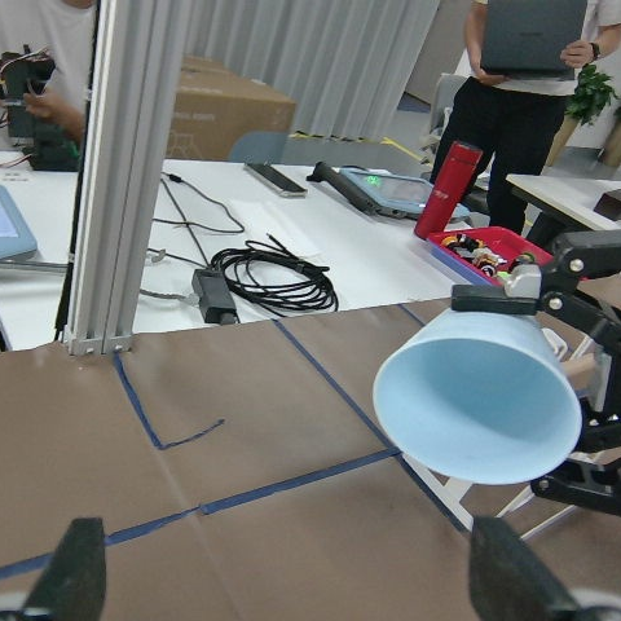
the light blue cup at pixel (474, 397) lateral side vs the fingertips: right
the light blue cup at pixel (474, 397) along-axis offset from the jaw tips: 15.7cm
